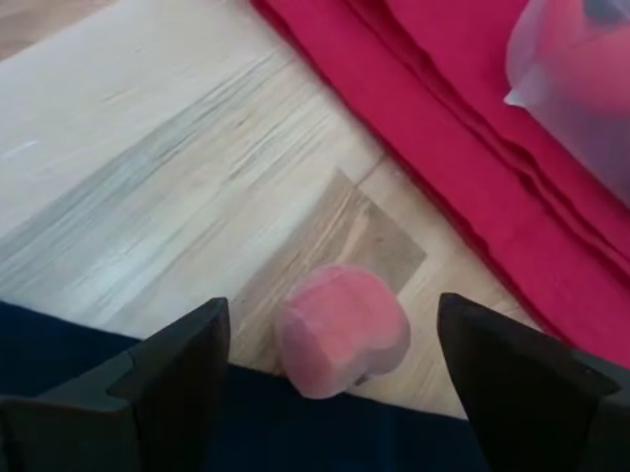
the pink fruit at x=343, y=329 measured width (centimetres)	3.5
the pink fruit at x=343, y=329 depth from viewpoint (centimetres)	10.3
